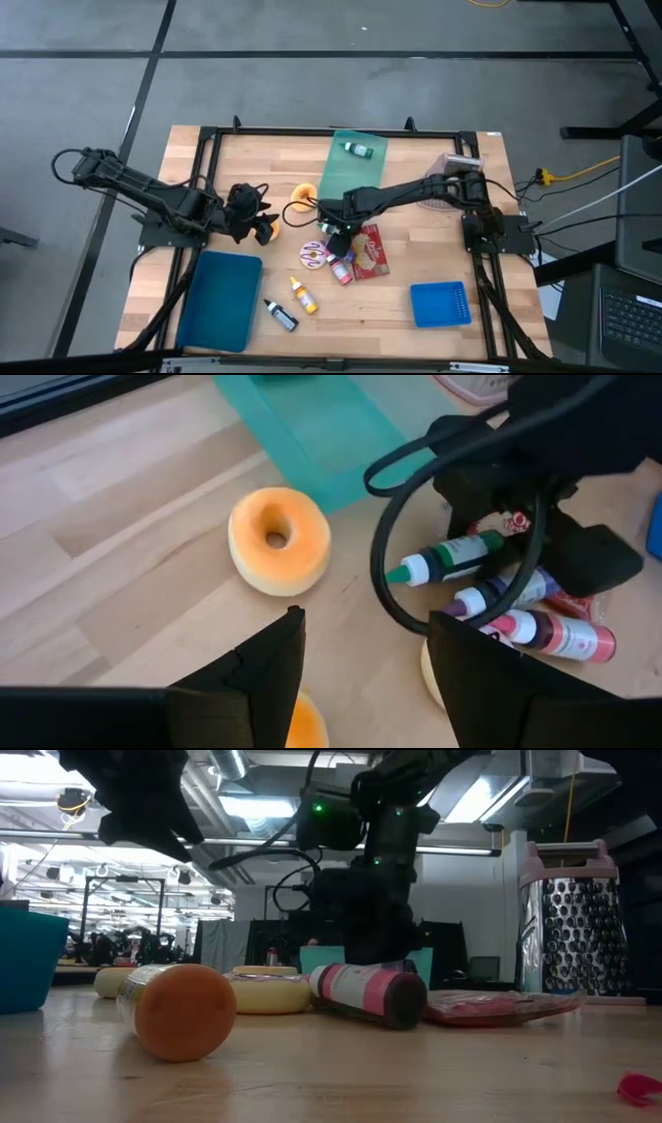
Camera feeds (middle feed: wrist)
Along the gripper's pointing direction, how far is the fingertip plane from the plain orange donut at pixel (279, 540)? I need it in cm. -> 18.4 cm.
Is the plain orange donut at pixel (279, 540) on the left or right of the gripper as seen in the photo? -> Left.
